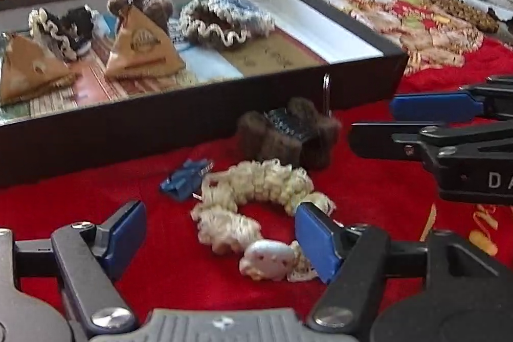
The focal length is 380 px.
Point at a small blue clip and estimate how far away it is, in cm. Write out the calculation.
Pixel: (185, 180)
Edges: (170, 196), (207, 159)
Span in pixels = √((207 - 170)² + (196 - 159)²) = 52 px
Real span ≈ 2.9 cm
Depth = focal length · real span / span in pixels = 380 · 2.9 / 52 = 21.2 cm
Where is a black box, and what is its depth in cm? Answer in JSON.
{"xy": [137, 144], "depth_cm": 20.7}
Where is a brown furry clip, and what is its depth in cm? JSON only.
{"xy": [288, 131], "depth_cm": 20.5}
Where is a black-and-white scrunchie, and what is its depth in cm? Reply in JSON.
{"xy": [65, 29], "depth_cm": 27.2}
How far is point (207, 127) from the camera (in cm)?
22.1
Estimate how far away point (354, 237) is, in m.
0.10
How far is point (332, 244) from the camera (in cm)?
9.6
